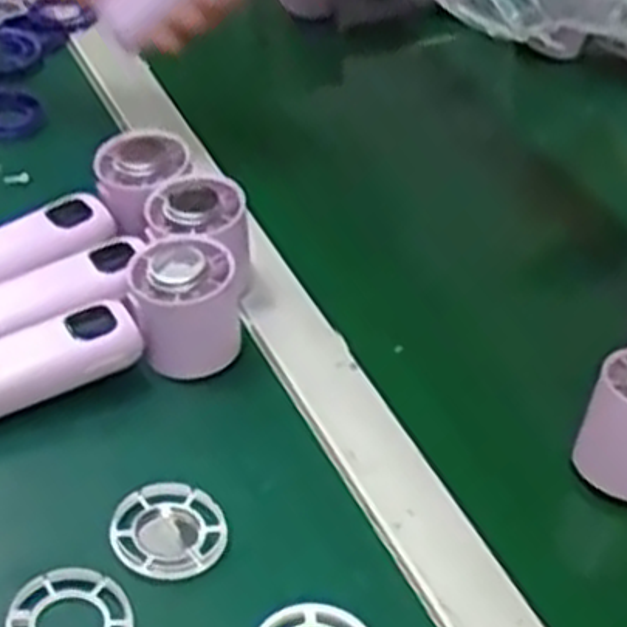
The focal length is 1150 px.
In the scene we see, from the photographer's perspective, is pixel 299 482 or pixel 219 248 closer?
pixel 299 482

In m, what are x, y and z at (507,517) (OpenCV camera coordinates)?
(0.100, 0.107, 0.596)

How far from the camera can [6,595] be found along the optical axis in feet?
1.569

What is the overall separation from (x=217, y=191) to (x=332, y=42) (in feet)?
1.226

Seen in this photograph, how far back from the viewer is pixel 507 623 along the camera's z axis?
0.494 metres

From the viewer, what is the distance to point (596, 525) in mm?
574

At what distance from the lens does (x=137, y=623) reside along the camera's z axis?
474 millimetres

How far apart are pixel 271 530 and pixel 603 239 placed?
1148 mm

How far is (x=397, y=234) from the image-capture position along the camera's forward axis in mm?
1075

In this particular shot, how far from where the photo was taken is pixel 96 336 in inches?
22.80

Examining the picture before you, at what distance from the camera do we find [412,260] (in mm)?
1092

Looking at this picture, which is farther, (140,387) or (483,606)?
(140,387)

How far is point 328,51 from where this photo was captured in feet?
3.230

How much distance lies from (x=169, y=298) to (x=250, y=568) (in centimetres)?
14.6

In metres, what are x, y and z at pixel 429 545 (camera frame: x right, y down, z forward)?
(0.053, 0.107, 0.524)

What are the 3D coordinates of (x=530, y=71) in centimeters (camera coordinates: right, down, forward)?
(17.8, -19.7, 99.9)

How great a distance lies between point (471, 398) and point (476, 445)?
1.00 inches

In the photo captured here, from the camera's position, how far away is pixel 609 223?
1604mm

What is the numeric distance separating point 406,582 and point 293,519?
0.062 meters

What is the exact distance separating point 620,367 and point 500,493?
91mm

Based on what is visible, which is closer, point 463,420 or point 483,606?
point 483,606
